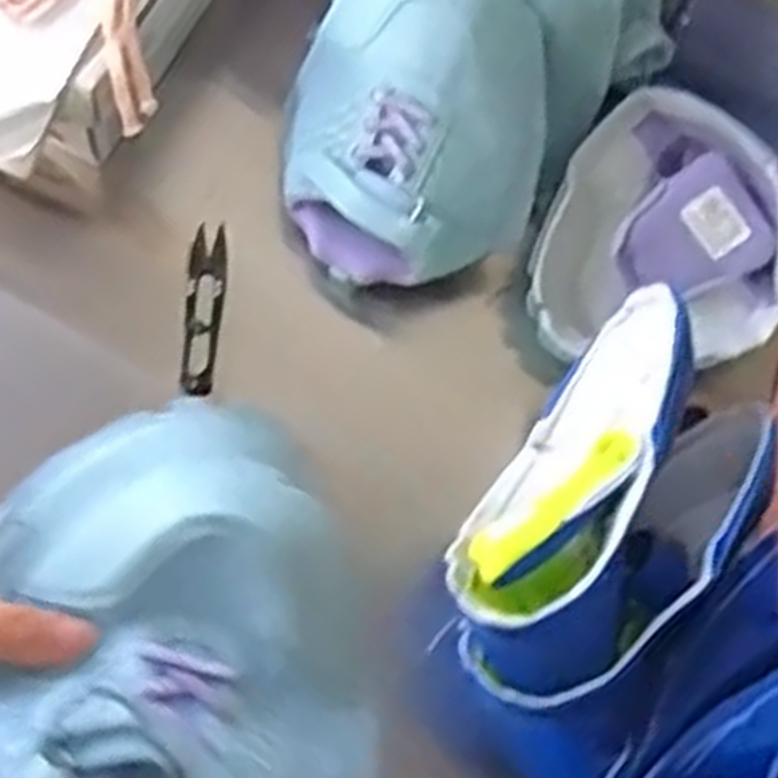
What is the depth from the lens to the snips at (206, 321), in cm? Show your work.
Edges: (206, 226), (194, 396)
Real span across the line of sight ≈ 9.7 cm
Span in the image = √((206 - 194)² + (396 - 226)²) = 170 px
Focal length ≈ 1130 px
Depth = focal length × real span / span in the image = 1130 × 9.7 / 170 = 64.5 cm
